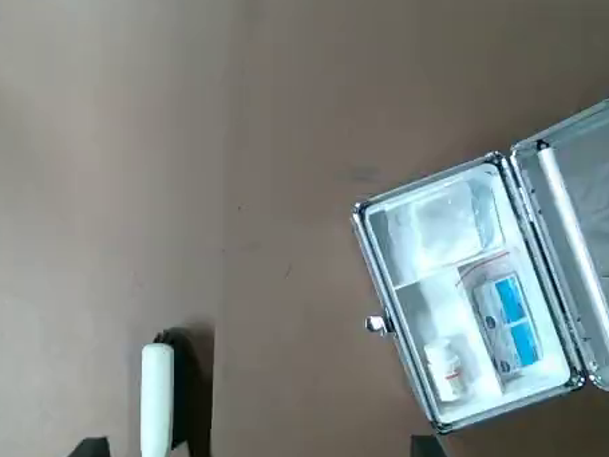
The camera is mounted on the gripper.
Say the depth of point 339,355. about 63.4cm
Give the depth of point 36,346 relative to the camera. about 65.3cm
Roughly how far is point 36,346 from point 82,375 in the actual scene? about 7.1cm
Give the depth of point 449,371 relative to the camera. about 53.1cm
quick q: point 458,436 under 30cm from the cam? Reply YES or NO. NO
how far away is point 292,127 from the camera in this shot about 64.5cm
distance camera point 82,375 about 65.0cm
